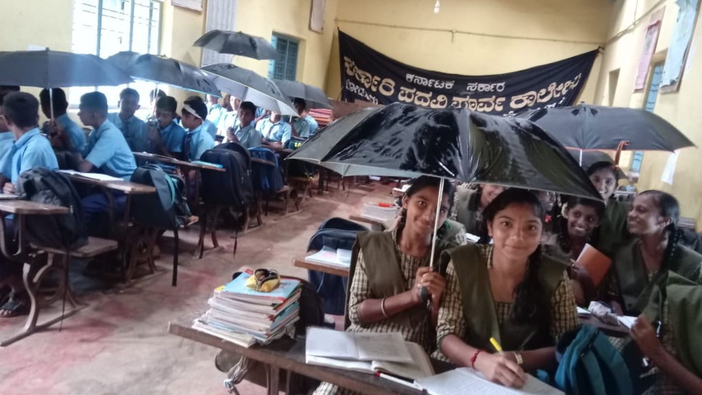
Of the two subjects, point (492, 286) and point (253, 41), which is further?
point (253, 41)

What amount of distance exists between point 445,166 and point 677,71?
4185mm

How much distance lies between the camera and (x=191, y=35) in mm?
6992

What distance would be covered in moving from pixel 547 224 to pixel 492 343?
4.72 ft

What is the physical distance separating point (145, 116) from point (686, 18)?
5904 millimetres

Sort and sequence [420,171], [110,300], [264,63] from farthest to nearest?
1. [264,63]
2. [110,300]
3. [420,171]

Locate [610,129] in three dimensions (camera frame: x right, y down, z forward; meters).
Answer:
(1.49, -0.39, 2.91)

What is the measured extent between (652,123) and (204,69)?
4.01 m

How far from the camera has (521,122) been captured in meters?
1.67

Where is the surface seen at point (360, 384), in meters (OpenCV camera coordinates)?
(0.02, 0.52, 1.39)

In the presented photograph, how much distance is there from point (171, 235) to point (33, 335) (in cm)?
236

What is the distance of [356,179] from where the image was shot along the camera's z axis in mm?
10391

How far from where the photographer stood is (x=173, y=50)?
22.0ft

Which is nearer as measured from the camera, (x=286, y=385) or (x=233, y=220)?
(x=286, y=385)

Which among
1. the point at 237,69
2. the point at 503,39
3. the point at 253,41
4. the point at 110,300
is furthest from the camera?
the point at 503,39

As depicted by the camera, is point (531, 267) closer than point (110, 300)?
Yes

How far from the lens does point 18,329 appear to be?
2900 mm

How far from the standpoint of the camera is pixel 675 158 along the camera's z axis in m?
4.11

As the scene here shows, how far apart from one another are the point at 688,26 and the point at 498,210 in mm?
3927

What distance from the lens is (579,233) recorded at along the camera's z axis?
2.62 metres

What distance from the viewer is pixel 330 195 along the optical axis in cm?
859

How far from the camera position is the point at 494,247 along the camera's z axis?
1764 mm

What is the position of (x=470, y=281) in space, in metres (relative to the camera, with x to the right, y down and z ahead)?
(0.41, 0.28, 1.71)
